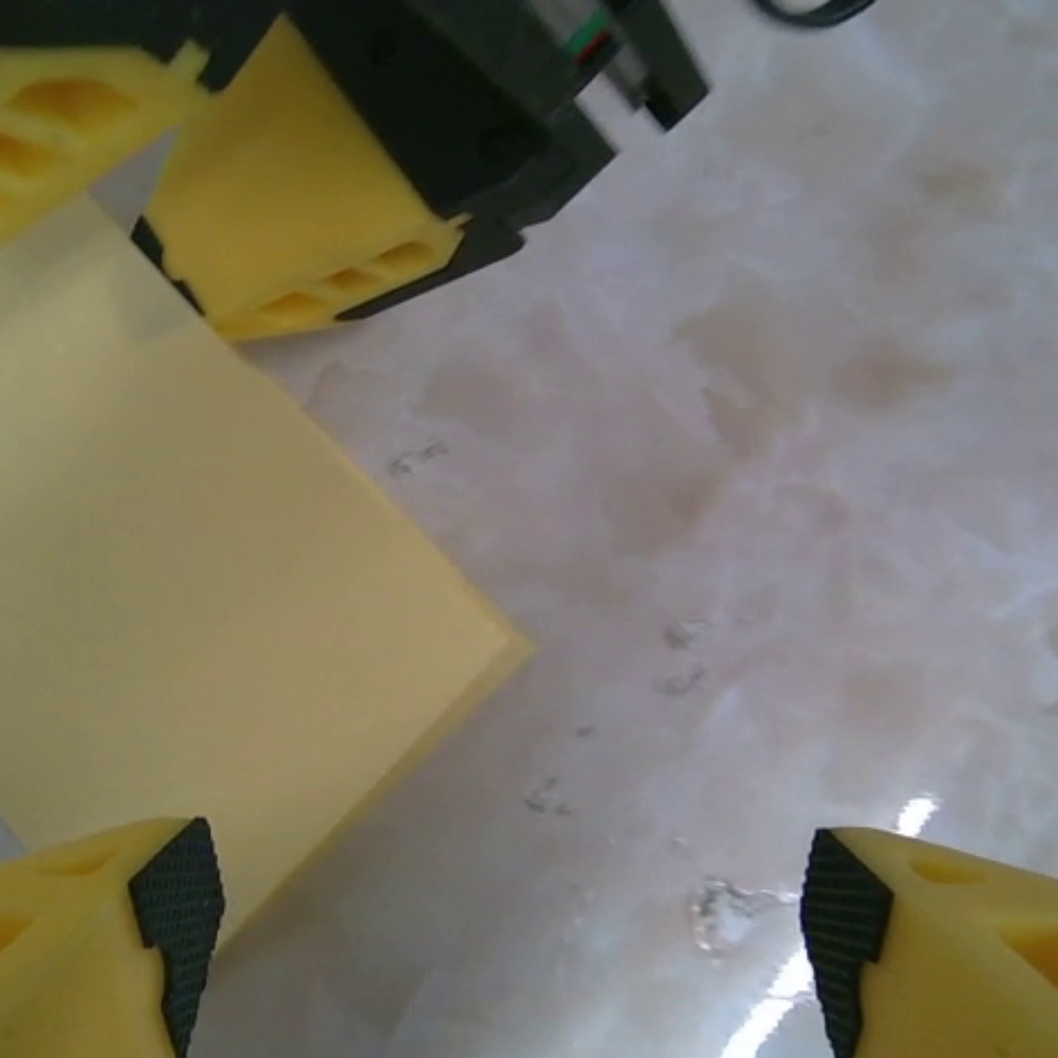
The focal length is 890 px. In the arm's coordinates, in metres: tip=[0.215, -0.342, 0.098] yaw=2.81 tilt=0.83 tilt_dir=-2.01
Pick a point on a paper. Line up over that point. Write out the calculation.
Paper: at (93, 583)
Where the gripper would land: (456, 875)
Gap right in the image ≈ -0.077 m
Gap up in the image ≈ 0.056 m
Image right, in the arm's axes = (cos(yaw), sin(yaw)) = (cos(2.81), sin(2.81)) = (-0.946, 0.326)
Image up, in the arm's axes = (-sin(yaw), cos(yaw)) = (-0.326, -0.946)
Move = gap right · image right + gap up · image up = -0.077 · (-0.946, 0.326) + 0.056 · (-0.326, -0.946) = (0.055, -0.078) m
Goal = tip + move = (0.215, -0.342) + (0.055, -0.078) = (0.270, -0.420) m
Distance to move = √(0.055² + (-0.078)²) = 0.095 m
Lined up before moving (within 0.02 m)? 0.095 ≥ 0.02, so no
